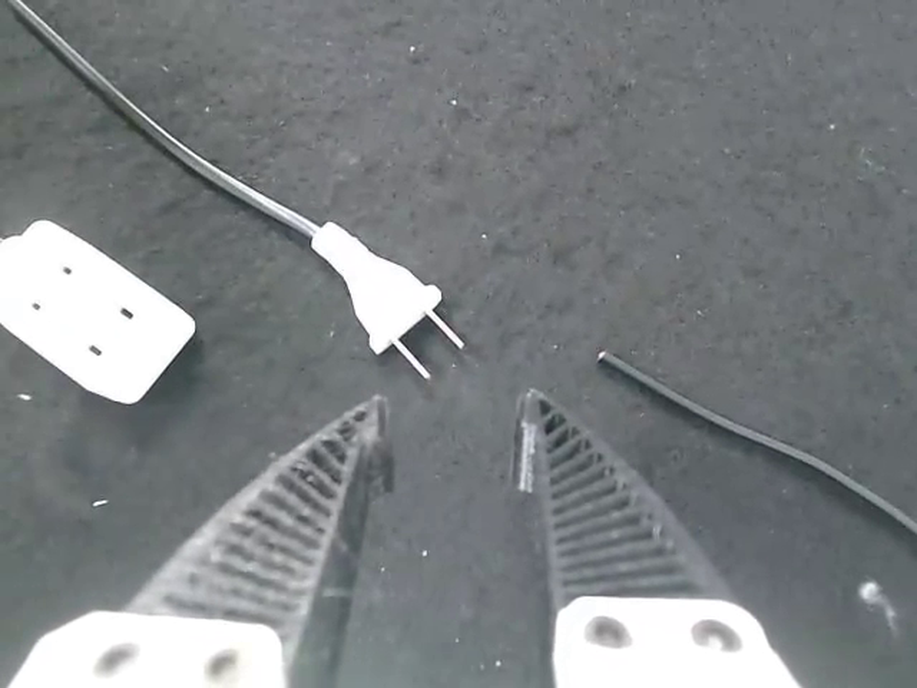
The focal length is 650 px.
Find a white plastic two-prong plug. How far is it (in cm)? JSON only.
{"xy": [390, 297], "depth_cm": 18.2}
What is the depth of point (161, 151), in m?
0.201
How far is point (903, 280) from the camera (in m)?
0.196
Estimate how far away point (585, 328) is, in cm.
19.0
